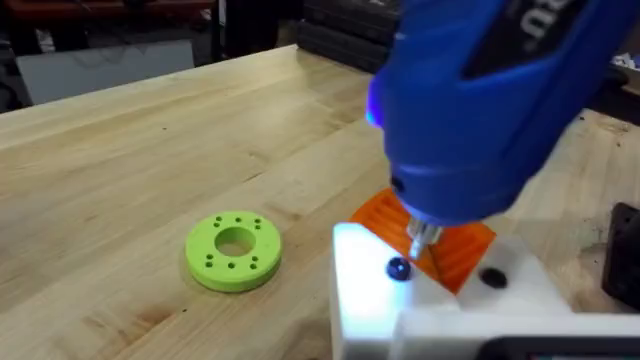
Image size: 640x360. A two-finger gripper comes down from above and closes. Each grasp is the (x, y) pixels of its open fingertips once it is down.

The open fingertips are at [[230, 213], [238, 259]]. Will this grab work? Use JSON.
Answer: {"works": true}

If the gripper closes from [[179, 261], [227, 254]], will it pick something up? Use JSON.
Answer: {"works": true}

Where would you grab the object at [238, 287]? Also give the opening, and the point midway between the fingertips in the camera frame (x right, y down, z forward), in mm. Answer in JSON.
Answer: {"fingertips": [[235, 254], [290, 252]], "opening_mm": 53, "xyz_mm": [-52, 68, 355]}

